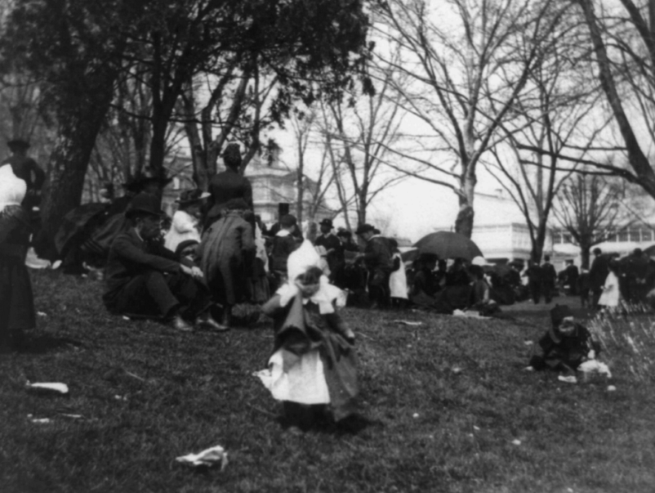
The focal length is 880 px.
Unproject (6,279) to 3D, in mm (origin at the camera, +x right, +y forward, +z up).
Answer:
(-2659, 7334, -271)

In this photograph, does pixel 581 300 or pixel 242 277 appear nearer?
pixel 242 277

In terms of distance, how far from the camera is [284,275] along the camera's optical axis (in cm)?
1239

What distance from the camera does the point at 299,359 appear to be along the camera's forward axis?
20.9 ft

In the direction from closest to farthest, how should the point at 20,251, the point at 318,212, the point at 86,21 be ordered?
the point at 20,251 < the point at 86,21 < the point at 318,212

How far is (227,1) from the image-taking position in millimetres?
13646

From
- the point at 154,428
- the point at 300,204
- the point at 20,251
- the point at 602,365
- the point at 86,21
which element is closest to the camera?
the point at 154,428

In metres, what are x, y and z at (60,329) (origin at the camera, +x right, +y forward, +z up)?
(-2.59, 8.57, -0.81)

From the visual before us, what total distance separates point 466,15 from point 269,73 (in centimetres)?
623

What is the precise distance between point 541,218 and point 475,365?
73.2 ft

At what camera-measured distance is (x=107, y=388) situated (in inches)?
268

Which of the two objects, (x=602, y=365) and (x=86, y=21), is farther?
(x=86, y=21)

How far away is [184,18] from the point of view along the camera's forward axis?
43.6 feet

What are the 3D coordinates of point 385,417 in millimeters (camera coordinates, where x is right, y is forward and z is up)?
(455, 6884, -1329)

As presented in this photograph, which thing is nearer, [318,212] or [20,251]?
[20,251]

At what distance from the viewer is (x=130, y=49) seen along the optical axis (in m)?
13.9

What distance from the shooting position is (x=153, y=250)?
32.1 feet

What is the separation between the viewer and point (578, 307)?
23.9 metres

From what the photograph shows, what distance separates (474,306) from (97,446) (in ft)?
36.2

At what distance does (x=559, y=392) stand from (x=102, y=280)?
6659mm

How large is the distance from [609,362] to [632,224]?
47.7 metres

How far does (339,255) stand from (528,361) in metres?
5.31

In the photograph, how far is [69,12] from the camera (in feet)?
42.2
